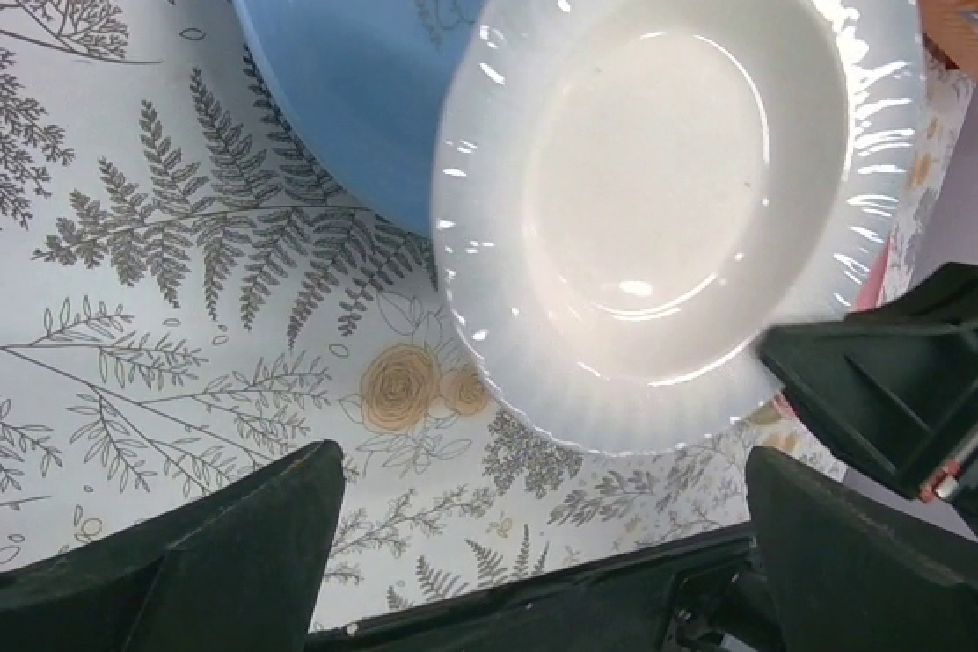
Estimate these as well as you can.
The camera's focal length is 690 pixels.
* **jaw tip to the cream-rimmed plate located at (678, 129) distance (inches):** 5
